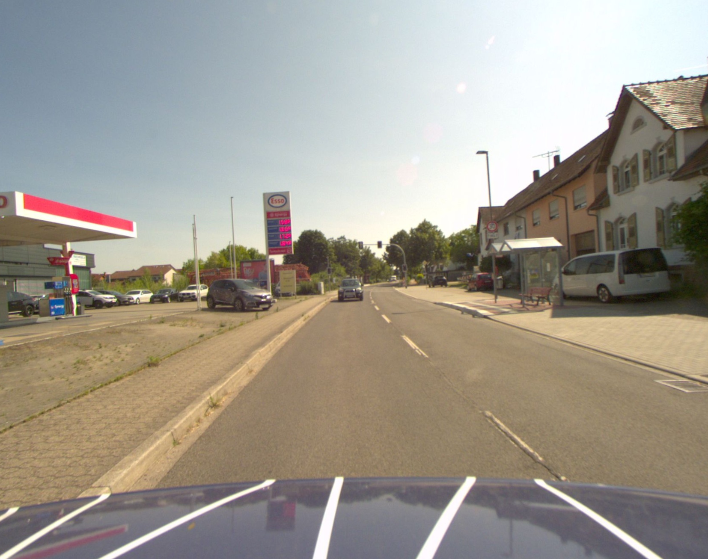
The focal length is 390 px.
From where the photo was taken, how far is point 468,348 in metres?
8.75

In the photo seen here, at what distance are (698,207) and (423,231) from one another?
63401mm

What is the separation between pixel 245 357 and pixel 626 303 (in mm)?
14116

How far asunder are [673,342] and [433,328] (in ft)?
19.0

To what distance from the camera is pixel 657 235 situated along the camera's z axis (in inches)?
685

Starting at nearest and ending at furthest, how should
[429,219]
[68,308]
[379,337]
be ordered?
[379,337] → [68,308] → [429,219]

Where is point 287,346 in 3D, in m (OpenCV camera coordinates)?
(-1.74, 1.73, 9.91)

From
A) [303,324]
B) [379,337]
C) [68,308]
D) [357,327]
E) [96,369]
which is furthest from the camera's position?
[68,308]

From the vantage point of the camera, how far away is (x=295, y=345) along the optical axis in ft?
32.9

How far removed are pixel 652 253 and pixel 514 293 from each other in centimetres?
1026

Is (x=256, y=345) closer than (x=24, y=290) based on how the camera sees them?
Yes

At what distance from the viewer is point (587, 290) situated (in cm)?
1639

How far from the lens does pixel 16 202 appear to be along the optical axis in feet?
41.6

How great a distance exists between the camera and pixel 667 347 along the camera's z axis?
7562 mm

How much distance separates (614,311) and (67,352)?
15.5 meters

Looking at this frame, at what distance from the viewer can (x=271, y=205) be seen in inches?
995

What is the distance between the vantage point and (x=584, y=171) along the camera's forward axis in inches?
892

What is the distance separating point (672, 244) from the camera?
1449 cm

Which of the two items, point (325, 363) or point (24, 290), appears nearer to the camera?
point (325, 363)

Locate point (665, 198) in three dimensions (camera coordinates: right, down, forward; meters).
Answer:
(12.84, -3.34, 16.71)

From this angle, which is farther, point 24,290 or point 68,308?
point 24,290

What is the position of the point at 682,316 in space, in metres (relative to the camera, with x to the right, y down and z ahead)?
(8.89, 1.01, 10.96)

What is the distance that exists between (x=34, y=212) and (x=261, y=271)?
29.8 m
